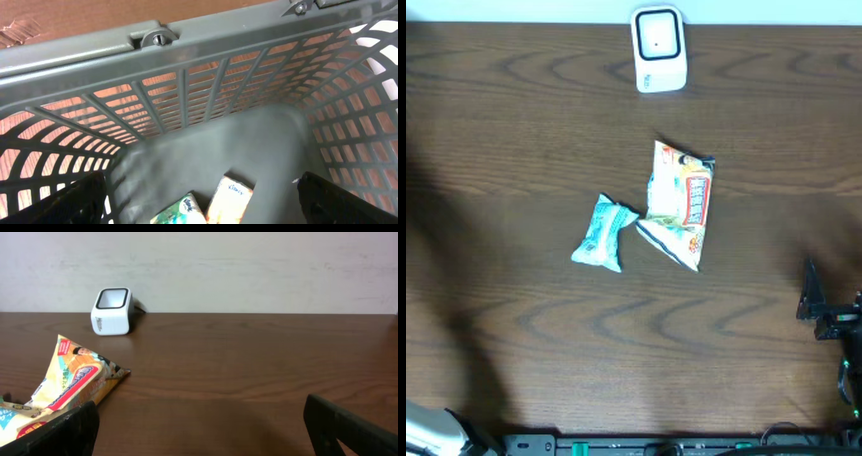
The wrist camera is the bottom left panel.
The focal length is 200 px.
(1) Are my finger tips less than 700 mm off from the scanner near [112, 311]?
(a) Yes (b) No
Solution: a
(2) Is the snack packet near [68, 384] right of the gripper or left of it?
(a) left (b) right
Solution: a
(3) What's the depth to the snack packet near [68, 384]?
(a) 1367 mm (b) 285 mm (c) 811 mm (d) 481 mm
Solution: b
